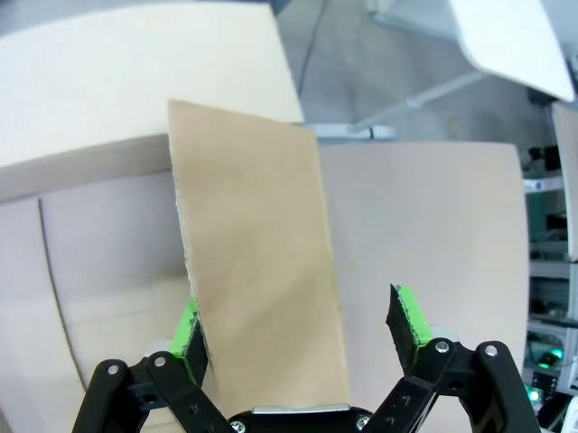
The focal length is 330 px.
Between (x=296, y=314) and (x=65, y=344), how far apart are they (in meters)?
0.235

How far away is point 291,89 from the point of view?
0.720ft

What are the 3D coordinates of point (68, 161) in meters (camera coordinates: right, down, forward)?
(-0.153, -0.043, 0.187)

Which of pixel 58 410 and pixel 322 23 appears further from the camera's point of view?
pixel 322 23

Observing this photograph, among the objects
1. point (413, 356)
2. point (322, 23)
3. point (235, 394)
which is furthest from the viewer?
point (322, 23)

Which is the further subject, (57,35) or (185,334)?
(57,35)

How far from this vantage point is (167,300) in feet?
0.919

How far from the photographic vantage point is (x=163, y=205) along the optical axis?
282mm

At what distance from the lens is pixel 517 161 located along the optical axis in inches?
18.47

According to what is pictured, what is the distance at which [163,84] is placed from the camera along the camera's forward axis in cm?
19.4

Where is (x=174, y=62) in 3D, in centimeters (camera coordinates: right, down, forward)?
(-7.9, -11.1, 19.8)

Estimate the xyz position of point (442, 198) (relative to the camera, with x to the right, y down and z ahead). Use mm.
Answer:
(200, -33, 397)

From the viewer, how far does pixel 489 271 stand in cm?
43.1

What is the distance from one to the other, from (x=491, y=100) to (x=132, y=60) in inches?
88.82

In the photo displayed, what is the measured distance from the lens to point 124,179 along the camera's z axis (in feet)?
0.886

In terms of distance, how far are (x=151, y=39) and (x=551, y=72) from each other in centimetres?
90.2

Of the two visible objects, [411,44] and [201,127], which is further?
[411,44]

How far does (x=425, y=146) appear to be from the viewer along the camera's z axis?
1.282 ft

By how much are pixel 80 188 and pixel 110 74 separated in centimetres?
12.1

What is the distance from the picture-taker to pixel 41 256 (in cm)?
23.9

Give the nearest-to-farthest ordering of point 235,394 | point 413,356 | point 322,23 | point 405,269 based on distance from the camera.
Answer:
point 413,356 → point 235,394 → point 405,269 → point 322,23

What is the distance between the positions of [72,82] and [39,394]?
0.962 feet

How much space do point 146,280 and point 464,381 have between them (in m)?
0.265
